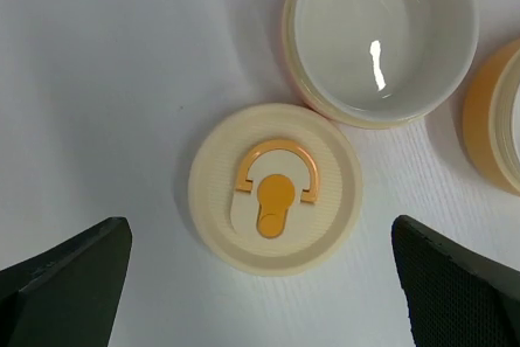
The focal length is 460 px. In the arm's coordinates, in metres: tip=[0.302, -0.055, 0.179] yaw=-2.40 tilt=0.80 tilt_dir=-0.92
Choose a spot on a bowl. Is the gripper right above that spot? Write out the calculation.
Bowl: pixel (381, 22)
Where the gripper would land: (239, 182)
Offset right in the image ≈ 0.094 m
Offset up in the image ≈ 0.102 m
Image right, in the arm's axes = (cos(yaw), sin(yaw)) = (cos(-2.40), sin(-2.40)) = (-0.737, -0.675)
Image up, in the arm's axes = (-sin(yaw), cos(yaw)) = (0.675, -0.737)
Move = offset right × image right + offset up × image up = 0.094 × (-0.737, -0.675) + 0.102 × (0.675, -0.737) = (0.000, -0.139) m
Target = tip + move = (0.302, -0.055) + (0.000, -0.139) = (0.302, -0.194) m
Distance to move = √(0.000² + (-0.139)²) = 0.139 m
Lined up (within 0.02 m)? 0.139 ≥ 0.02, so no
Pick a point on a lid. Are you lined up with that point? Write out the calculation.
Lid: pixel (275, 185)
Where the gripper would land: (239, 182)
Offset right in the image ≈ 0.023 m
Offset up in the image ≈ -0.003 m
Image right, in the arm's axes = (cos(yaw), sin(yaw)) = (cos(-2.40), sin(-2.40)) = (-0.737, -0.675)
Image up, in the arm's axes = (-sin(yaw), cos(yaw)) = (0.675, -0.737)
Move = offset right × image right + offset up × image up = 0.023 × (-0.737, -0.675) + (-0.003) × (0.675, -0.737) = (-0.019, -0.013) m
Target = tip + move = (0.302, -0.055) + (-0.019, -0.013) = (0.283, -0.068) m
Distance to move = √((-0.019)² + (-0.013)²) = 0.023 m
Lined up (within 0.02 m)? 0.023 ≥ 0.02, so no
